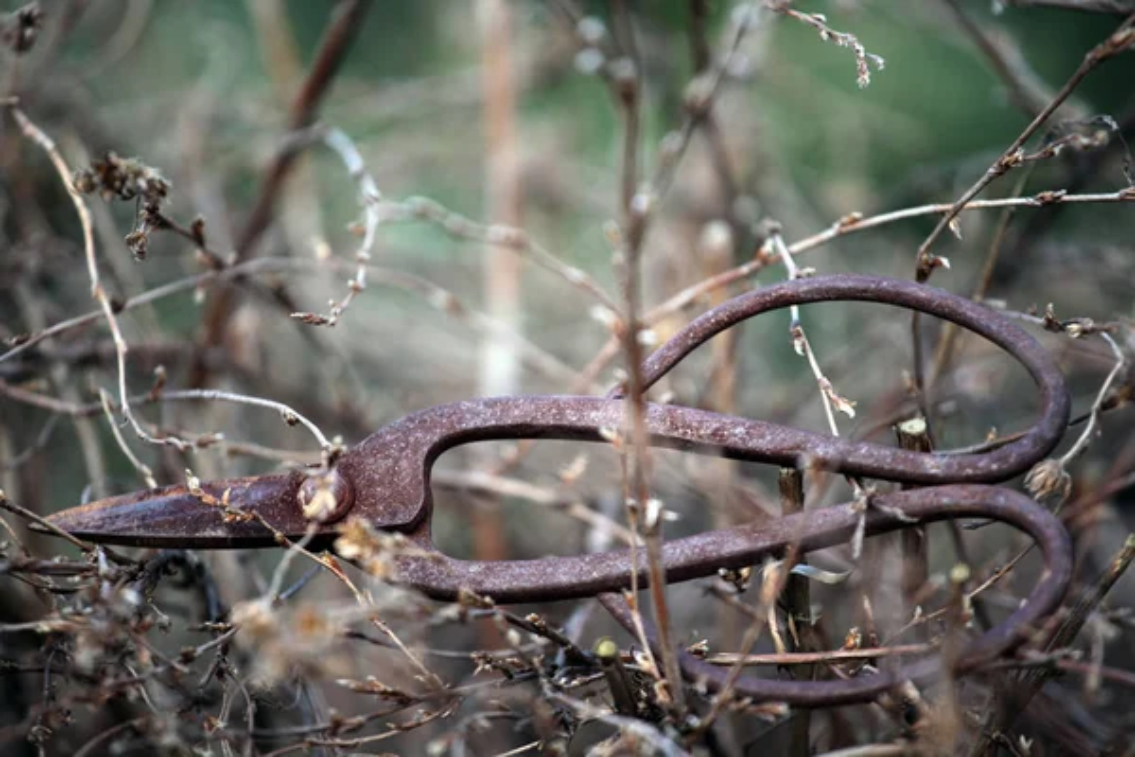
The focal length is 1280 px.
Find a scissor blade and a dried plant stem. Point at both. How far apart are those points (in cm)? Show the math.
Scissor blade: at (193, 515), depth ≈ 26.6 cm
Dried plant stem: at (1024, 137), depth ≈ 25.9 cm
Gap in the image plane ≈ 18.7 cm
Depth gap = 26.6 - 25.9 = 0.7 cm
Total distance = √(gap in the image plane² + depth gap²) = √(18.7² + 0.7²) = 18.7 cm
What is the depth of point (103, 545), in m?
0.273
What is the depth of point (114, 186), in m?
0.262
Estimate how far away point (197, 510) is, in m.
0.267
